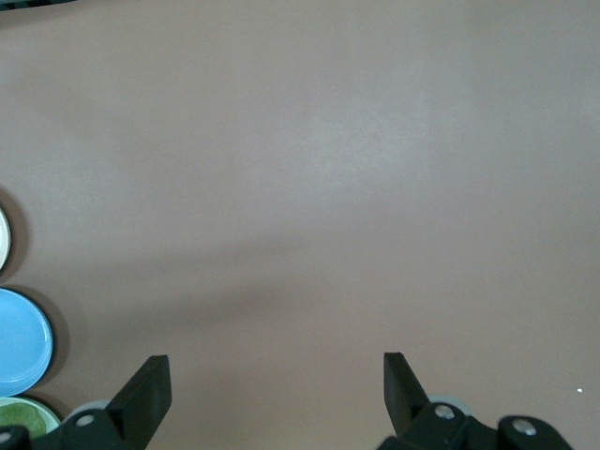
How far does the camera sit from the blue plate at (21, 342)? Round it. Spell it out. Sixty-five centimetres.
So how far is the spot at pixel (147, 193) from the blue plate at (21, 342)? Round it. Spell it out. Thirty-six centimetres.
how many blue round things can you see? just one
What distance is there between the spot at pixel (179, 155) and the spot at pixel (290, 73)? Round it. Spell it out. Twenty-three centimetres.
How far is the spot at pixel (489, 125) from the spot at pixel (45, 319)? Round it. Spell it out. Eighty-four centimetres.
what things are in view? a blue round dish, a dish with green inside, the edge of a whitish round thing, and black gripper fingers
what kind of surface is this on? it's a smooth, slightly shiny beige-grey surface that looks like a tabletop.
